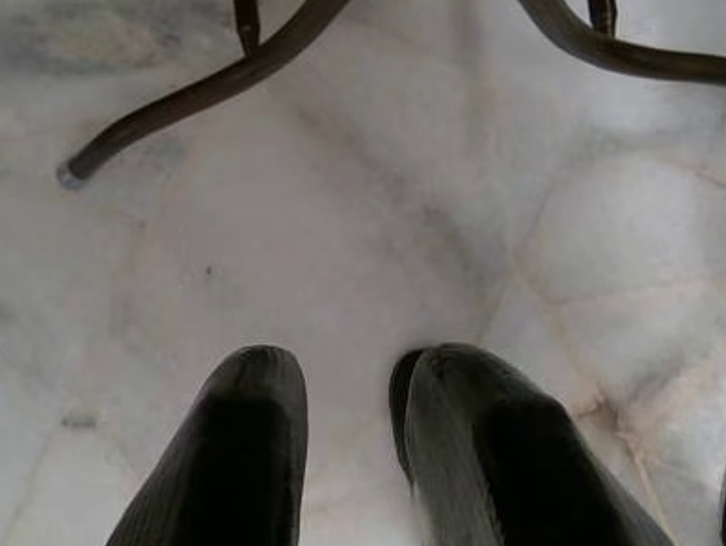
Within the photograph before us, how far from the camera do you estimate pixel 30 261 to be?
2.279 ft

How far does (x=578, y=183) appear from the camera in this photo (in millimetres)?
695

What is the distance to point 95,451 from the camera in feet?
2.212

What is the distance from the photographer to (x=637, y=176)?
69.6 centimetres

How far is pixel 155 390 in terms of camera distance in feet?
2.229

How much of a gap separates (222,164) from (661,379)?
0.435m

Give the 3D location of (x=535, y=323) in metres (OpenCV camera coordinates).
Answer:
(0.151, 0.045, 0.681)

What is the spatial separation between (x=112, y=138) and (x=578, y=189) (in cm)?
40.8

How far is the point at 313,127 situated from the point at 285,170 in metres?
0.047

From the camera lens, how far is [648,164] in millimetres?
697

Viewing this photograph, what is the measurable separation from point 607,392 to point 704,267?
13.8 centimetres

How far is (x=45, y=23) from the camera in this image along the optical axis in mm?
731

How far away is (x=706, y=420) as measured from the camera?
0.669 m

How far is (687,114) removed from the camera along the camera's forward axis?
70.3cm

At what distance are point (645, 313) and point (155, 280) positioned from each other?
43.9 cm

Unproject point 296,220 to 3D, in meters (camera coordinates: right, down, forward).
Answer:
(-0.062, -0.047, 0.695)

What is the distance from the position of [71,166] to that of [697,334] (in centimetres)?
57.3

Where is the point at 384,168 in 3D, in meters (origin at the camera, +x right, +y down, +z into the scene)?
(0.018, -0.094, 0.699)
